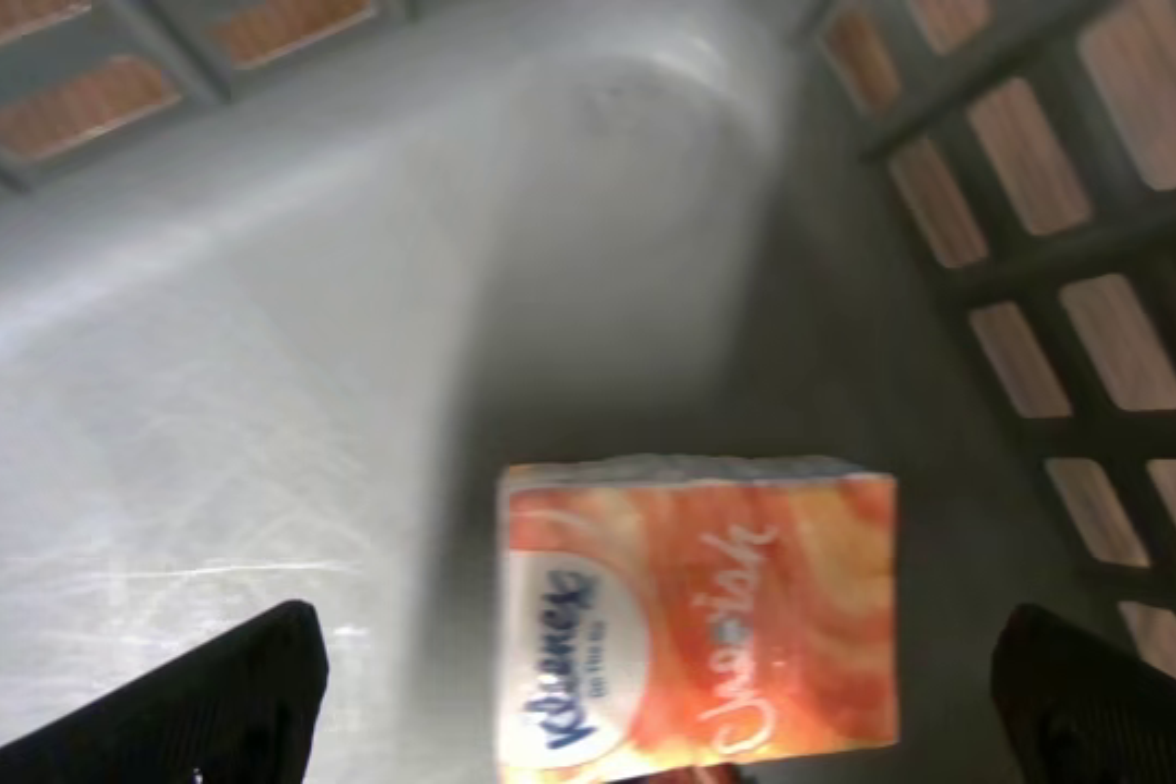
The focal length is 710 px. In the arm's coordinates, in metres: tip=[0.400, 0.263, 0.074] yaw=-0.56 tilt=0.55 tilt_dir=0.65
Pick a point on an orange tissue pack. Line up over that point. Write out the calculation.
Orange tissue pack: pixel (695, 621)
Where the gripper would land: (617, 601)
Gap right in the picture ≈ 0.014 m
Gap up in the picture ≈ -0.004 m
Picture right, in the arm's axes = (cos(yaw), sin(yaw)) = (cos(-0.56), sin(-0.56)) = (0.847, -0.531)
Picture up, in the arm's axes = (-sin(yaw), cos(yaw)) = (0.531, 0.847)
Move = gap right × picture right + gap up × picture up = 0.014 × (0.847, -0.531) + (-0.004) × (0.531, 0.847) = (0.010, -0.011) m
New position = tip + move = (0.400, 0.263) + (0.010, -0.011) = (0.410, 0.252) m
Length of the move = √(0.010² + (-0.011)²) = 0.015 m
Lined up to begin with (within 0.02 m)? 0.015 < 0.02, so yes
